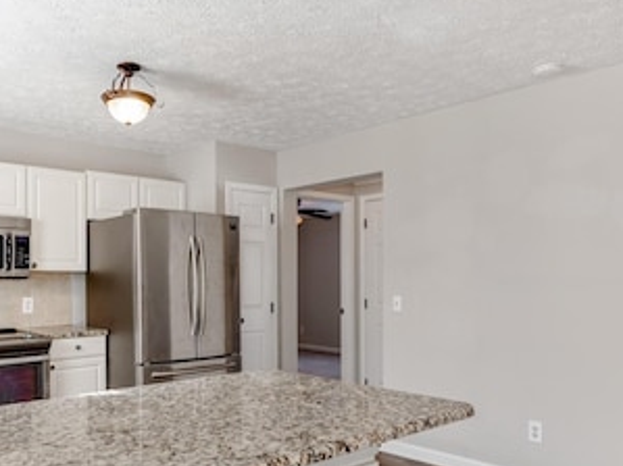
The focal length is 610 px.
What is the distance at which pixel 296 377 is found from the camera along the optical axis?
87.8 inches

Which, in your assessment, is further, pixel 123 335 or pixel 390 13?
pixel 123 335

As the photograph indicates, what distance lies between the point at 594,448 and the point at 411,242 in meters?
1.66

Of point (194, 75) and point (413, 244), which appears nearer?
point (194, 75)

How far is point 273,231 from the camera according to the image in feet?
16.9

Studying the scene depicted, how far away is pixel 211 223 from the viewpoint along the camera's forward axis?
167 inches

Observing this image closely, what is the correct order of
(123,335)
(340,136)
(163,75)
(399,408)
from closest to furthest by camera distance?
1. (399,408)
2. (163,75)
3. (123,335)
4. (340,136)

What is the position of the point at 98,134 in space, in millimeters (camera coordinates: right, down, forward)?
(-1585, -722, 4397)

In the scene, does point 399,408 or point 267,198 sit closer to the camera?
point 399,408

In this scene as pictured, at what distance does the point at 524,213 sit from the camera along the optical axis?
3.84 m

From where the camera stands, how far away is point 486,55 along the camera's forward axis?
326cm

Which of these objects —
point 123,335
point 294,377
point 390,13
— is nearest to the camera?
point 294,377

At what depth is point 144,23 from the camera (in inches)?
103

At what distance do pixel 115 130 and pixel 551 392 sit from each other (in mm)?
3294

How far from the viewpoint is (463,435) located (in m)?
3.99

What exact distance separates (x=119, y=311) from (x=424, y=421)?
9.45ft

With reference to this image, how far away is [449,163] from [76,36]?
2.49 meters

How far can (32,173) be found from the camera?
13.2 ft

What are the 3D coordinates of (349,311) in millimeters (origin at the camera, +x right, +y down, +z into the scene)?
(336, 797, 6131)

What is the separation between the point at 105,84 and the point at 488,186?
7.82 ft

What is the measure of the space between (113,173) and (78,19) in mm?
2235

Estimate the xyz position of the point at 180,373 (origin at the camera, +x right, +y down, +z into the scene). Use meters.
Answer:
(-0.90, 0.95, 3.95)

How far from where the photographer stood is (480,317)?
3.98 meters
